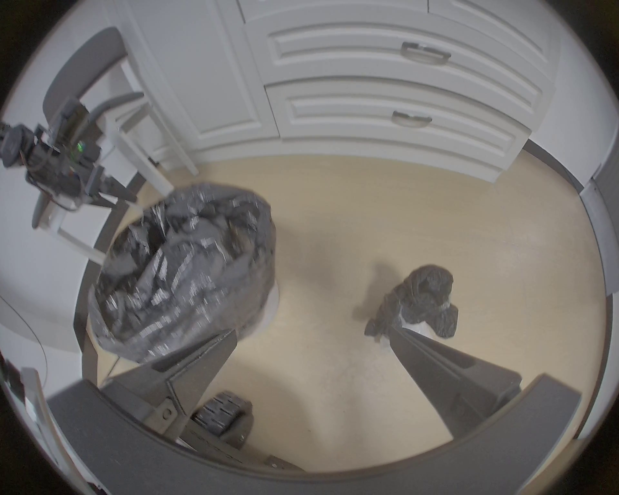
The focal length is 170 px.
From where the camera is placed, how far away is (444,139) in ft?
1.153

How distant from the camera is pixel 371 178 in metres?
0.467

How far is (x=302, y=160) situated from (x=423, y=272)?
526 mm

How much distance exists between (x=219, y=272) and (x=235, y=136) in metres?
0.600

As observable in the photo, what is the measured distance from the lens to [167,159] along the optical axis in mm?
650

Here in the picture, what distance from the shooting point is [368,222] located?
40.7 centimetres

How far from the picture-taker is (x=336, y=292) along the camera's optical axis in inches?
13.69

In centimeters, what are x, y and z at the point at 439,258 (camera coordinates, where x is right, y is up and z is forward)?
(31.2, -2.5, 33.8)

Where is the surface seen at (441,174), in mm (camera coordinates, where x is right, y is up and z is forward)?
(442, 246, 441)

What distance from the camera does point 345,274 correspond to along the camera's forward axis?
361mm

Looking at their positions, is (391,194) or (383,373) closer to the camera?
(383,373)

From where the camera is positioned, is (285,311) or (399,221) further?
(399,221)

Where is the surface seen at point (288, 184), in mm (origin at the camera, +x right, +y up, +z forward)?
(-67, 201, 506)

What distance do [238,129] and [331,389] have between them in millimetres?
782

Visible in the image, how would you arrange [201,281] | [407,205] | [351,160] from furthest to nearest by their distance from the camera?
1. [351,160]
2. [407,205]
3. [201,281]

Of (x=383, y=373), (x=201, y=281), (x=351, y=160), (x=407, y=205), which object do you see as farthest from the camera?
(x=351, y=160)

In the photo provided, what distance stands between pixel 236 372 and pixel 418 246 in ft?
1.684

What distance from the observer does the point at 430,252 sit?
13.66 inches

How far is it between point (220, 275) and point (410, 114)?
0.552 metres

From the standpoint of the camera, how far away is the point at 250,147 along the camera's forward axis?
22.05 inches

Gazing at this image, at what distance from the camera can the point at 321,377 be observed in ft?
0.914

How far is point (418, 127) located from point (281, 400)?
75.2cm

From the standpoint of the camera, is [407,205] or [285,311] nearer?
[285,311]
